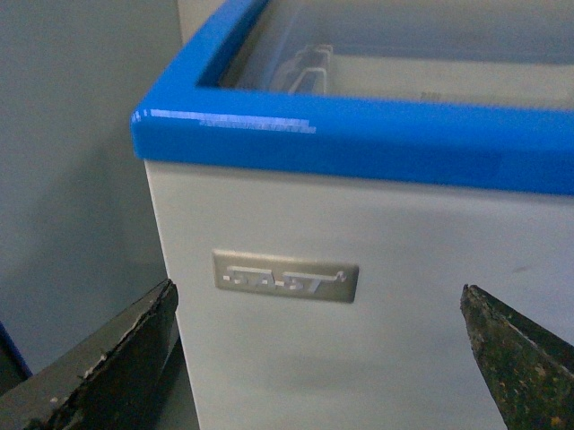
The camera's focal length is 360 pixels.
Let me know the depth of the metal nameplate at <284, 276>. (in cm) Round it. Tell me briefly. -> About 20 cm.
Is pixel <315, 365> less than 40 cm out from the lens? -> yep
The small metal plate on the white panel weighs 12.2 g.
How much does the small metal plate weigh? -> 12.2 g
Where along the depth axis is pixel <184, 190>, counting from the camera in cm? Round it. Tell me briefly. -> Pixel <184, 190> sits about 18 cm away.
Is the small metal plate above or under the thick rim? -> Under
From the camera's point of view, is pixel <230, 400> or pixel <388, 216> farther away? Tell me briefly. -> Pixel <230, 400>, I'd say.
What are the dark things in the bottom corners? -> Gripper fingers
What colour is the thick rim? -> Blue
